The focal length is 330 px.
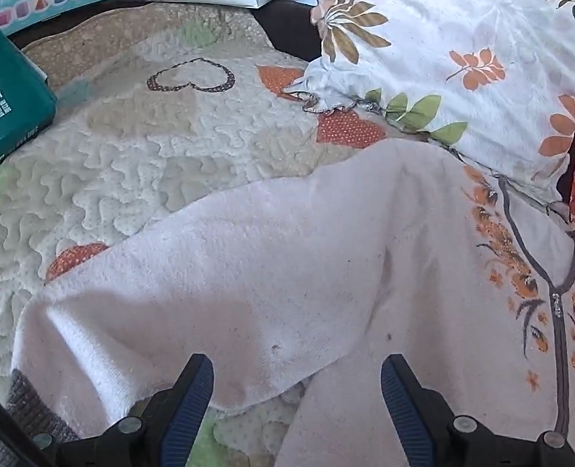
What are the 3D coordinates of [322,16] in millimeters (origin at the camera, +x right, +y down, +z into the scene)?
(47, -327, 404)

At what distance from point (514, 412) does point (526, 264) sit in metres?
0.170

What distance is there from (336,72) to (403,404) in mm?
387

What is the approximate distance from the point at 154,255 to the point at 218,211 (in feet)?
0.187

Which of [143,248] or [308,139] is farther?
[308,139]

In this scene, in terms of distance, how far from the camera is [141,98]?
0.310 metres

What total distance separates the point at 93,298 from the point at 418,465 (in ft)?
0.585

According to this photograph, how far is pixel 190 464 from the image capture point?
0.117 meters

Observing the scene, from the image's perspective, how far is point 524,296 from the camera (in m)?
0.242

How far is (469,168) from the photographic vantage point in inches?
13.96

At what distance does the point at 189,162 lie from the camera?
10.19 inches

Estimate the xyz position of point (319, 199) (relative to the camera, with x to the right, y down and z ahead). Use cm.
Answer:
(2.7, -2.8, 26.8)

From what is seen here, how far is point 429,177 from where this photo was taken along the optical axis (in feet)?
1.078

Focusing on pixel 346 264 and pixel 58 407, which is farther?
pixel 346 264

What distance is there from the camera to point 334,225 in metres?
0.253

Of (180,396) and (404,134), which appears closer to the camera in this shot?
(180,396)

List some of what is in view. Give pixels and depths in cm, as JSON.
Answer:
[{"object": "quilted bed", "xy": [117, 158], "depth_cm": 24.3}, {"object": "leaf-print pillow", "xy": [450, 37], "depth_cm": 32.9}, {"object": "pink sweater", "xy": [408, 258], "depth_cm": 24.9}]

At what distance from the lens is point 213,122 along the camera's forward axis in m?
0.305
